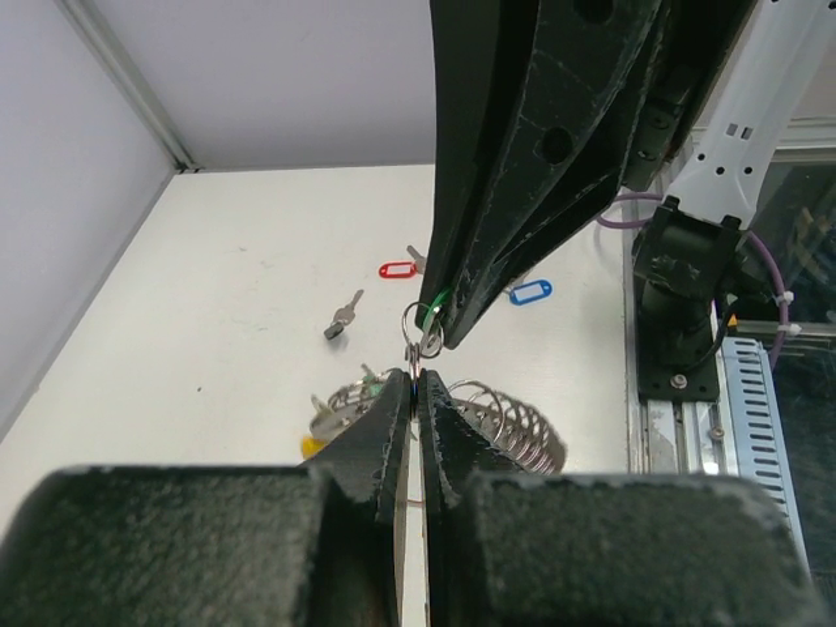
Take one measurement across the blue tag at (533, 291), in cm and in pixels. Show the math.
Real size ≈ 4.8 cm
Opposite edges: (510, 299), (551, 285)
Size in pixels = √((551 - 510)² + (299 - 285)²) = 43 px
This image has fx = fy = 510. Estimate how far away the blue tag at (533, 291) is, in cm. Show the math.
Distance from the camera = focal length × real size / size in pixels = 510 × 4.8 / 43 = 56.9 cm
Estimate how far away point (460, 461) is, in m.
0.084
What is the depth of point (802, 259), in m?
0.544
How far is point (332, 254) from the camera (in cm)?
67.3
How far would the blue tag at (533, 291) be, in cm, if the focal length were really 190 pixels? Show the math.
Distance from the camera = focal length × real size / size in pixels = 190 × 4.8 / 43 = 21.2 cm
